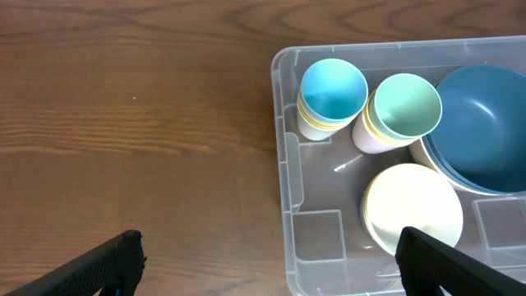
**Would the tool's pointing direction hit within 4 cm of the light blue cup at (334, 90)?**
no

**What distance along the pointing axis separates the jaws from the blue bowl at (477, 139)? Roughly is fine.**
28 cm

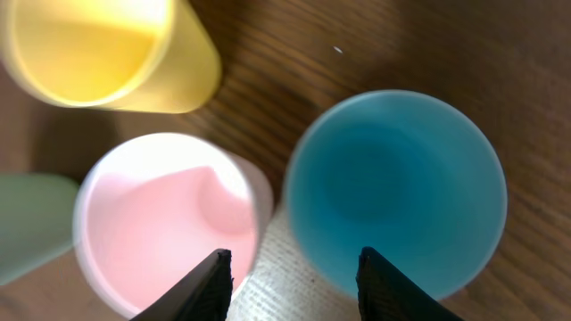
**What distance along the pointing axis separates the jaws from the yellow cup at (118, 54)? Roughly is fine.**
10 cm

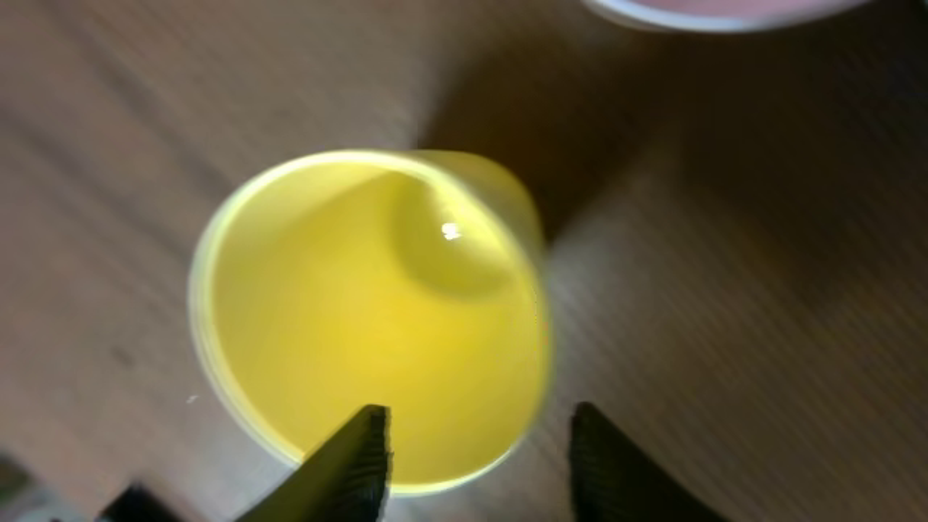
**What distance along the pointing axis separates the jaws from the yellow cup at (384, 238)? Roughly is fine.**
7 cm

